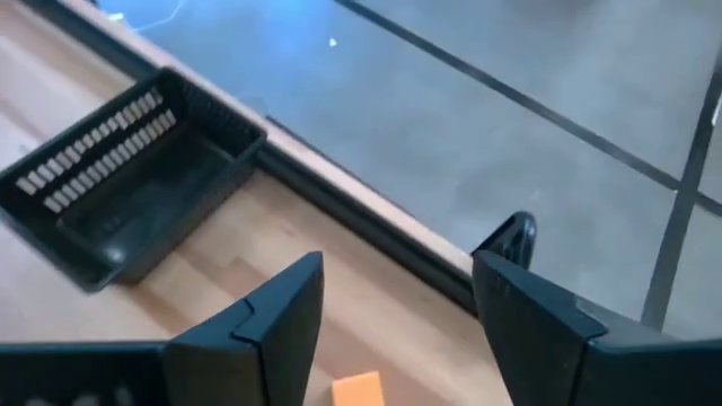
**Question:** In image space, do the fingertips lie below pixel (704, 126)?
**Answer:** yes

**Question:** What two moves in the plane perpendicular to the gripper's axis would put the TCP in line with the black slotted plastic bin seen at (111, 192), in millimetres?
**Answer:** left by 224 mm and down by 40 mm

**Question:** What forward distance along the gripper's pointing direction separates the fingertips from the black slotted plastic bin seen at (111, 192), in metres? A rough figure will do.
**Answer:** 0.19 m

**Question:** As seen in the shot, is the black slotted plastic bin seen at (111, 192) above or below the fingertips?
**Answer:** above

